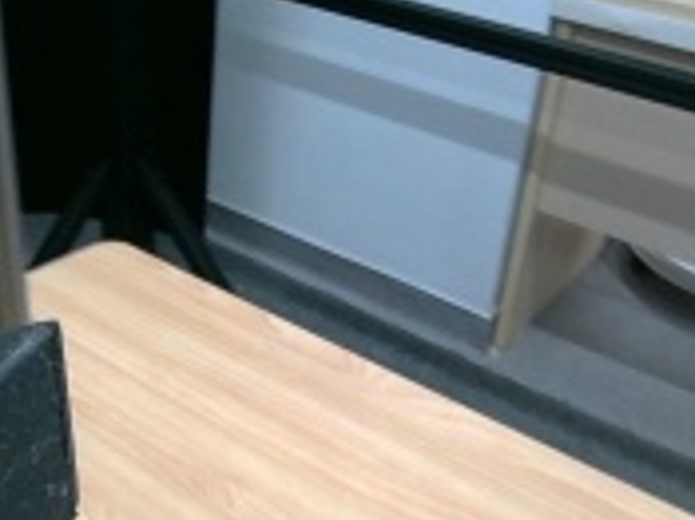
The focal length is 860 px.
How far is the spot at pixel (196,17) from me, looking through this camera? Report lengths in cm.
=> Somewhere near 156.4cm.
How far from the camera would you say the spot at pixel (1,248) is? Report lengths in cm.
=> About 21.8cm from the camera.
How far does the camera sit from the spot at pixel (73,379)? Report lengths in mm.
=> Depth: 621mm.
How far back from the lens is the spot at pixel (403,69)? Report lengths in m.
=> 1.613m, roughly.
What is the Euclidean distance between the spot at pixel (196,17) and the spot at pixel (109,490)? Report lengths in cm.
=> ~118.9cm
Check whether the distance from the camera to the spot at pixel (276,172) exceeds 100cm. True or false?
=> True.
